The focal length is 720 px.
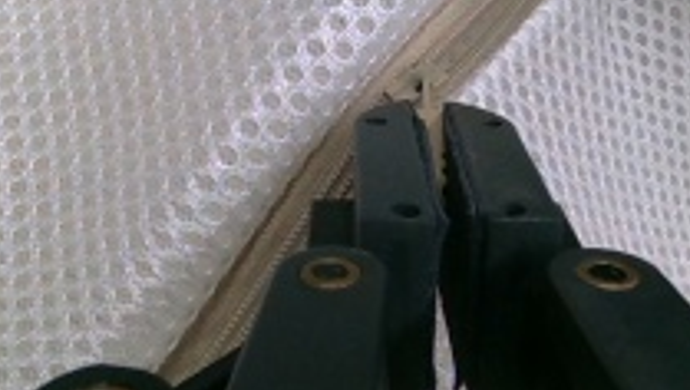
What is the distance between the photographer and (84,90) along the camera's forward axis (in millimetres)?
128

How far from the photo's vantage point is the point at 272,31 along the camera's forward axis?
0.384 feet

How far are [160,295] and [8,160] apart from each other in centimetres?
4.1

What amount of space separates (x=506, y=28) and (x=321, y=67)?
0.168ft

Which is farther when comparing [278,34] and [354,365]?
[278,34]

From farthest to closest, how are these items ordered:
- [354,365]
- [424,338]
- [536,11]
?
[536,11] → [424,338] → [354,365]

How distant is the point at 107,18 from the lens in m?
0.13

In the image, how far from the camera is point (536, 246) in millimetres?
78

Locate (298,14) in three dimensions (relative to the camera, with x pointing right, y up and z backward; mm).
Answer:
(-7, 29, -115)

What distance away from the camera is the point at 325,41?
0.11m

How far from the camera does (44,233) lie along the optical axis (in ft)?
0.39

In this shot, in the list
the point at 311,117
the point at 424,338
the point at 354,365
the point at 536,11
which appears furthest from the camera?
the point at 536,11

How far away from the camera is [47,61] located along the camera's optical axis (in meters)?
0.13

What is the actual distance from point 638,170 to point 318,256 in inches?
3.86

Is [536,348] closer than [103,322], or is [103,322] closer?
[536,348]

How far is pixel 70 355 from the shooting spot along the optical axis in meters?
0.10

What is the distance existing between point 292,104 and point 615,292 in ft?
0.18

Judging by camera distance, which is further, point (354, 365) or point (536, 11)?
point (536, 11)

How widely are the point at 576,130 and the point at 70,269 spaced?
3.87 inches

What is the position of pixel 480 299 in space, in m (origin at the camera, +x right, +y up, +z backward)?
(0.015, -0.012, -0.080)

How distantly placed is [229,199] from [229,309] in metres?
0.02

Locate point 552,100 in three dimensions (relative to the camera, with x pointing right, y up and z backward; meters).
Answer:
(0.042, 0.019, -0.143)

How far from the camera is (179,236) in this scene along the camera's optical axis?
10.6 centimetres
